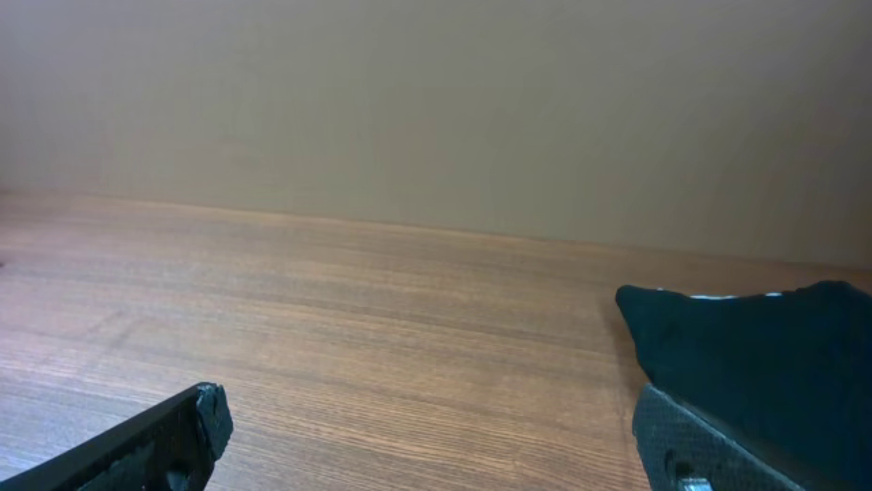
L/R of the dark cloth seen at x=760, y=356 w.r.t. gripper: right
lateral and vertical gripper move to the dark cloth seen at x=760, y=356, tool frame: right by 282 mm / down by 174 mm
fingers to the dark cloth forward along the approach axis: 234 mm
